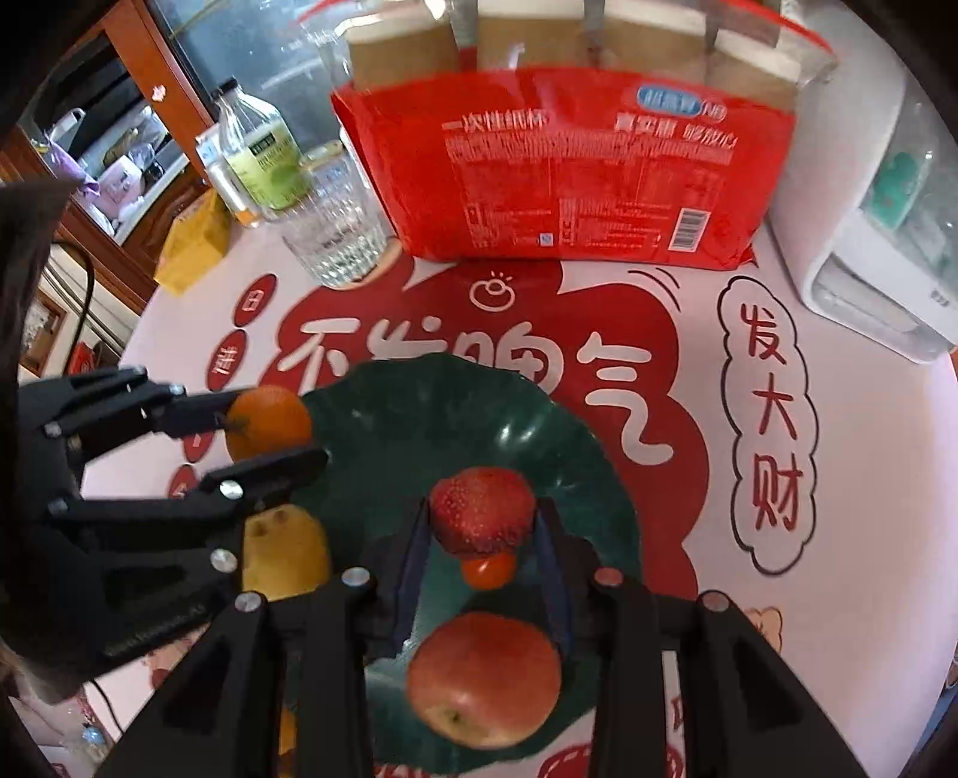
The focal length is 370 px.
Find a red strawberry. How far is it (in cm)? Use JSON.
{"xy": [480, 508], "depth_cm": 10.9}
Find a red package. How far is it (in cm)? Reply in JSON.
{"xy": [614, 160], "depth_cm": 15.9}
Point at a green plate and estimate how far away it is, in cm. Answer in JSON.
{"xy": [404, 425], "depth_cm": 20.9}
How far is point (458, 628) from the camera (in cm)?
13.5
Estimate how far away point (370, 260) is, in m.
0.279
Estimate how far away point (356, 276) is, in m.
0.281
